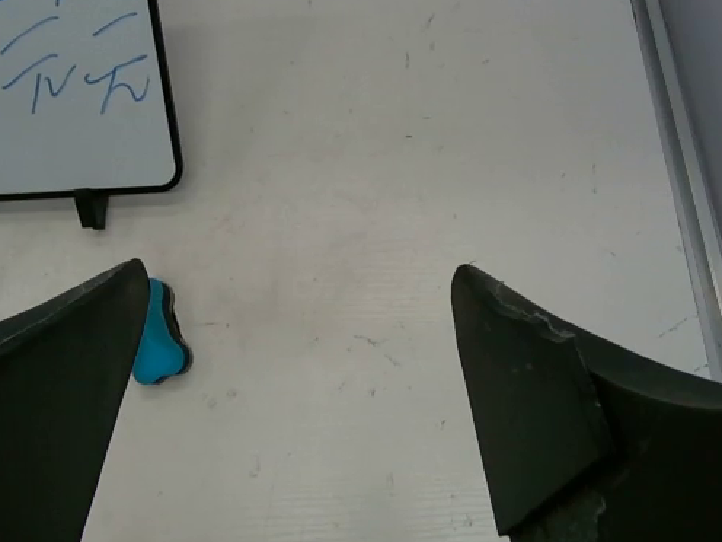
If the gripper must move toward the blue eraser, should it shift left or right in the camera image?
left
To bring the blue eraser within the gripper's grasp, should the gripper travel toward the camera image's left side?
yes
